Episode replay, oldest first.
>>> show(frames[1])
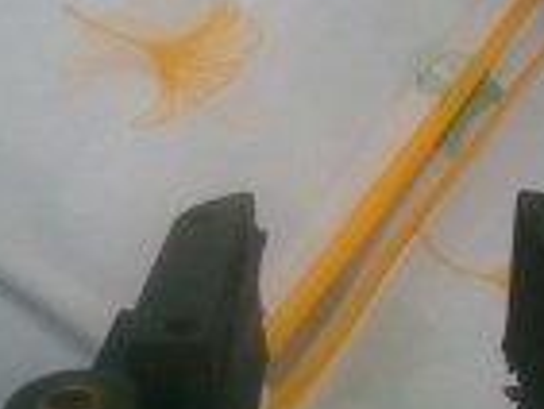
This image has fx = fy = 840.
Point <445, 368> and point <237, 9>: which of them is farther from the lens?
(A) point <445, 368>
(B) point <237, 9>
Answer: B
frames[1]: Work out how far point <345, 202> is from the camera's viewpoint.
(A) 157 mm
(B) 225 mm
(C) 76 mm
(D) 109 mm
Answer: B
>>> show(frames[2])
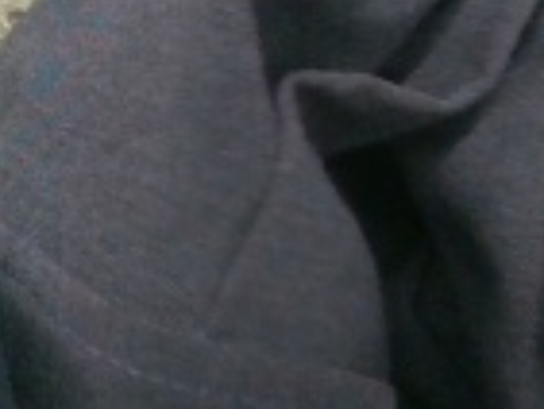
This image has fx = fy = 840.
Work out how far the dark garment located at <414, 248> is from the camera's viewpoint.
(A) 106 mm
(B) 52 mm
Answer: A
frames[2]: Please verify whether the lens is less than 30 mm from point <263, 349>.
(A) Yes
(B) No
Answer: B
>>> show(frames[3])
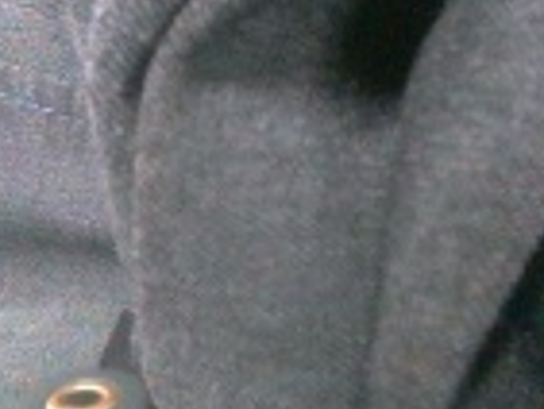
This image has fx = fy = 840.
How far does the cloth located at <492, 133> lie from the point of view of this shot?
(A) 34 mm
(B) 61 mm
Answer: B
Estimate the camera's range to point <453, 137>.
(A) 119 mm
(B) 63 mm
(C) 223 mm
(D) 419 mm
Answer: B
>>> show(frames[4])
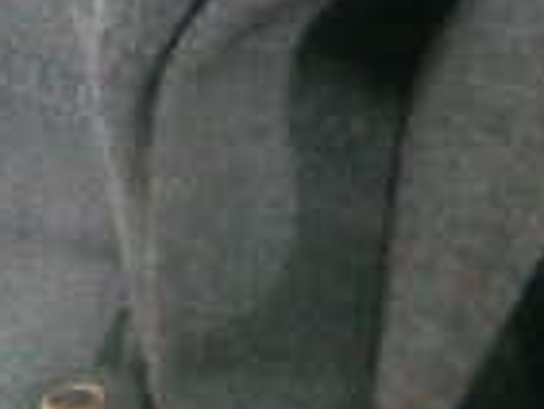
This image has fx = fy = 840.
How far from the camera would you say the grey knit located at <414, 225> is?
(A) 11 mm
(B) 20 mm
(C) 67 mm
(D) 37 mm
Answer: C
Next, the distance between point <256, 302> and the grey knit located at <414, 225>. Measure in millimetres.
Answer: 16 mm
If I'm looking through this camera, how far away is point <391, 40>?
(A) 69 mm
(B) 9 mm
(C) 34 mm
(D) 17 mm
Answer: A
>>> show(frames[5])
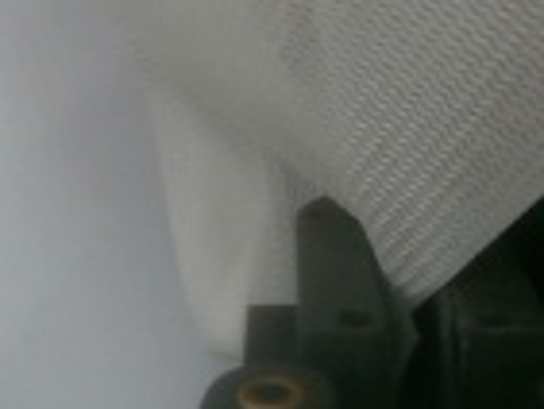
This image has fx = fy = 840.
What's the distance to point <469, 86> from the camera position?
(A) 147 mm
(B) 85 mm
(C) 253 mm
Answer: B
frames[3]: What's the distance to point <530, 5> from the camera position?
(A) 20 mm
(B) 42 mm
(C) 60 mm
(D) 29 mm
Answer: C
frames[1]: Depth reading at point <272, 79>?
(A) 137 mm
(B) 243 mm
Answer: B
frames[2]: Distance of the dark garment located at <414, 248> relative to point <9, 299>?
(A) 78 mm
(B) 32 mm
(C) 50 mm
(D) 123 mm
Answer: C
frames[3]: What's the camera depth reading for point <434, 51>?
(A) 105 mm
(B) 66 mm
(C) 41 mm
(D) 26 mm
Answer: B
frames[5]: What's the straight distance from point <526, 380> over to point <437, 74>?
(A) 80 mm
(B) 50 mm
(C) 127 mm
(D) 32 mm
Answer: D
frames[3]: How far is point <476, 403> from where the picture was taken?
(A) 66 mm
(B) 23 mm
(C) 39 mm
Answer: A
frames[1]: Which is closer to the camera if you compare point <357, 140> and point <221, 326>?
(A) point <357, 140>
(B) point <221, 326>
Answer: B
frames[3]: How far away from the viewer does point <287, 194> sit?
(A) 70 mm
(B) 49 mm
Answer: A
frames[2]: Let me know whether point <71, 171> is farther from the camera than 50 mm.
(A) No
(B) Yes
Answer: B
